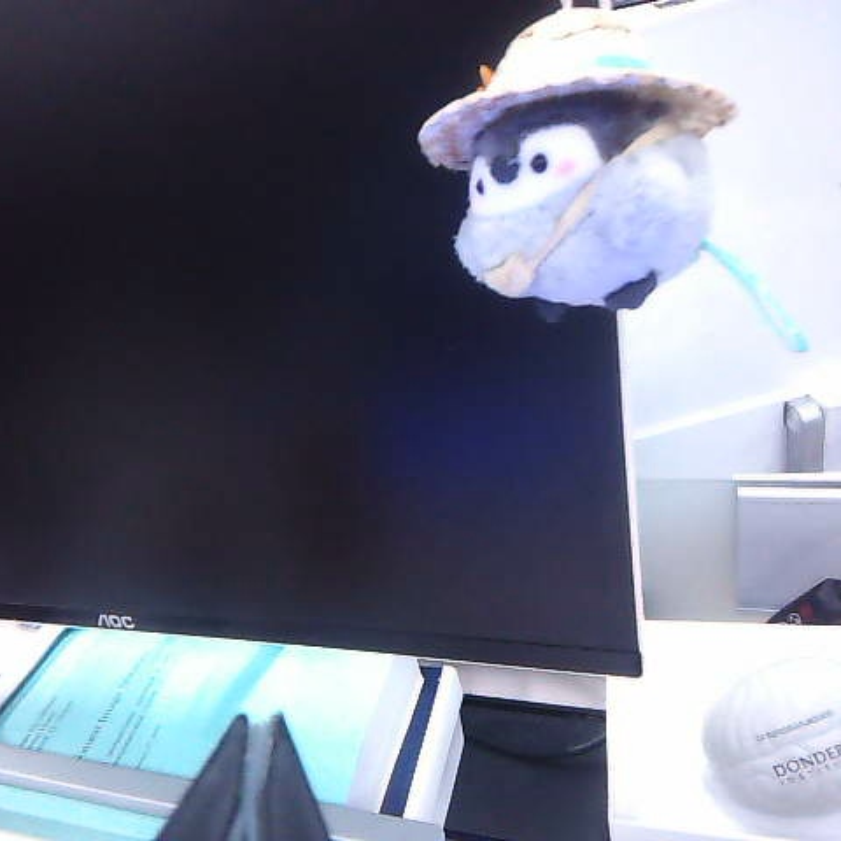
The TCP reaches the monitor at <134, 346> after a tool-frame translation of 0.077 meters to the left, 0.063 meters down and 0.229 meters forward.
